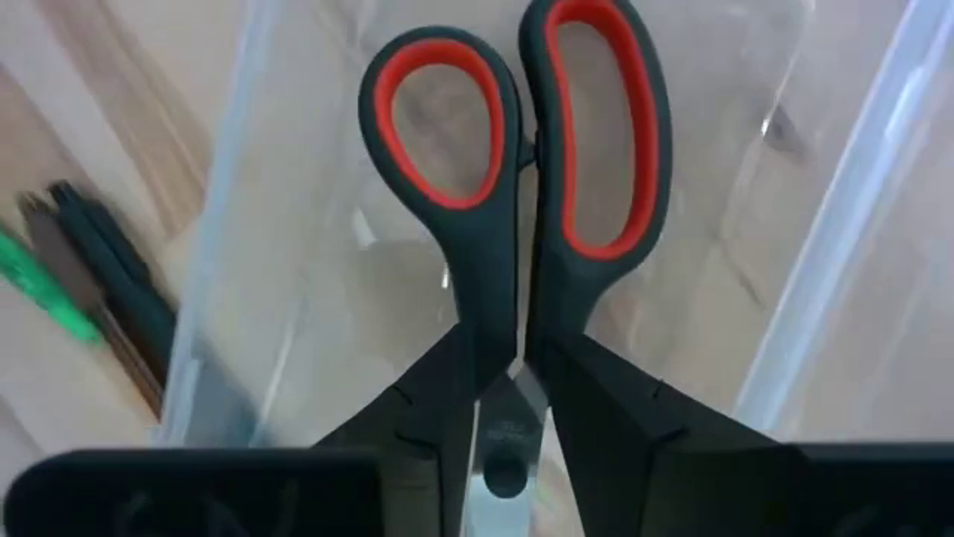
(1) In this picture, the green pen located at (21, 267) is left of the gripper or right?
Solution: left
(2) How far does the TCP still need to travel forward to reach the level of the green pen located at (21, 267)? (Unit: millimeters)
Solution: 56
